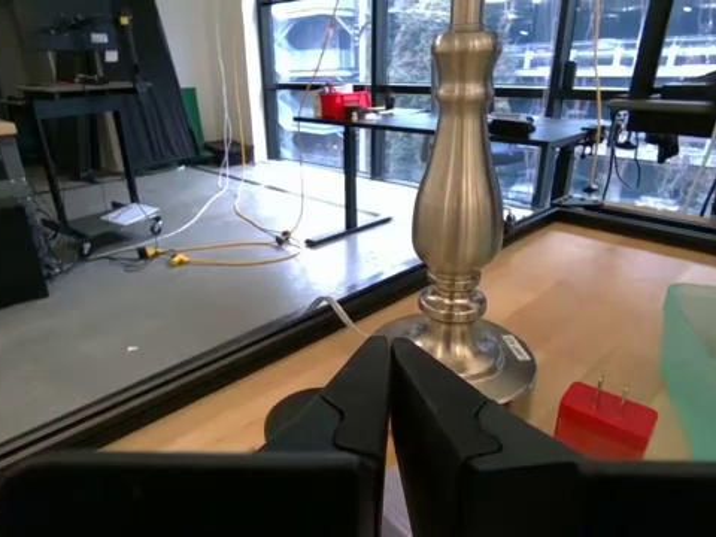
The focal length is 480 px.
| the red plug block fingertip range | 214 mm. |
